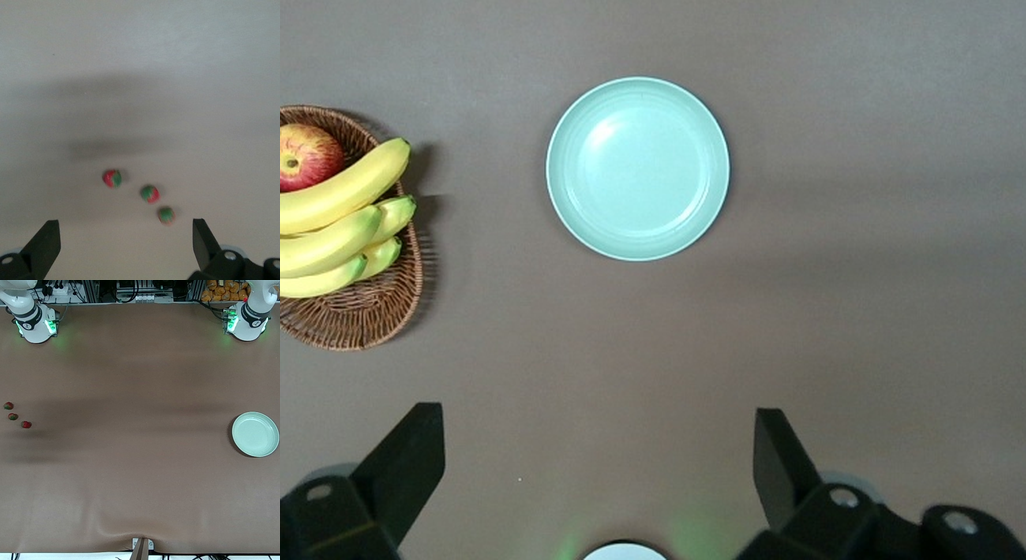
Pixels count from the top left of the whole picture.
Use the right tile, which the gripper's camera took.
- Quick one: is the pale mint plate at (639, 168) under 48 centimeters wide? Answer yes or no.
= Yes
- Depth estimate for the brown wicker basket at (345, 321), please. In centimetres, please. Digits only.
= 62.6
